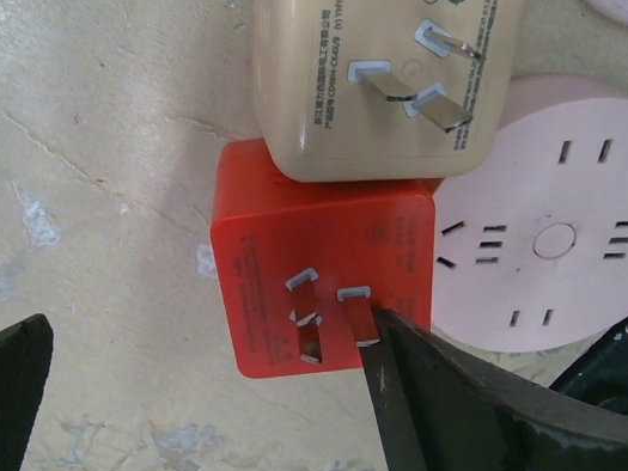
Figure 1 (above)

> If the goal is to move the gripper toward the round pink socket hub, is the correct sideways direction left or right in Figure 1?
right
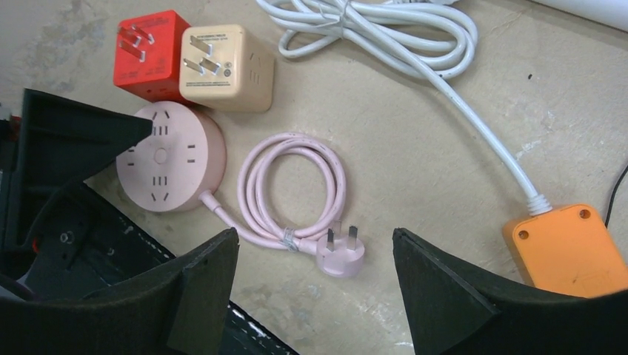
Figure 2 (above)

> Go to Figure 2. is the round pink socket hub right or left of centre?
left
